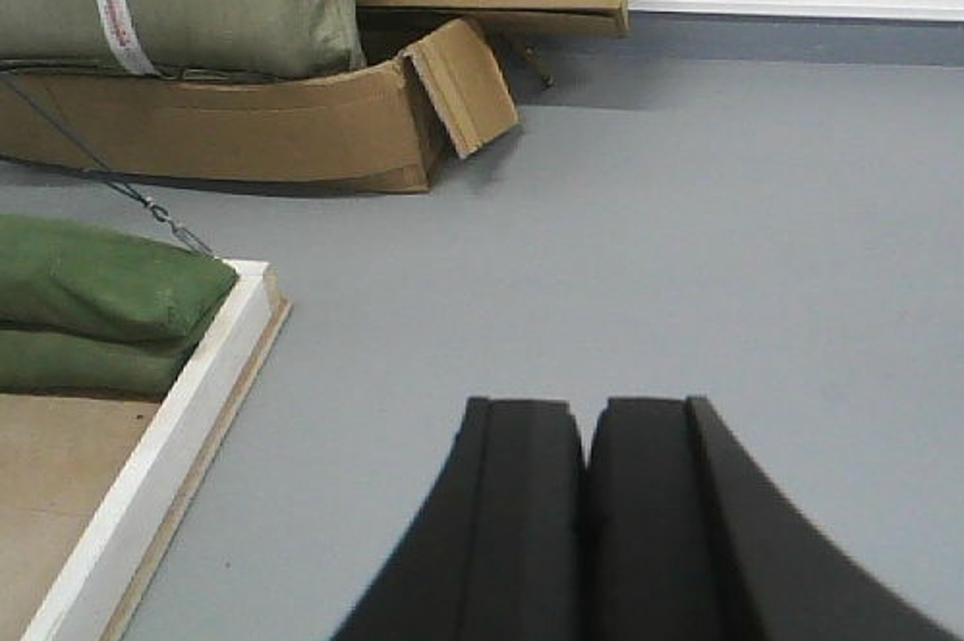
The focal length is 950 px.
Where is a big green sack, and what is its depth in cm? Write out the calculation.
Location: (66, 275)
Edges: (92, 336), (105, 231)
Span in pixels = sqrt((105 - 92)**2 + (336 - 231)**2) = 106 px
True span ~ 15.1 cm
Depth = focal length * true span / span in pixels = 950 * 15.1 / 106 = 135.3 cm
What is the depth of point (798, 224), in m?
1.638
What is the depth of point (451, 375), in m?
1.365
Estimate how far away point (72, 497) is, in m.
1.188
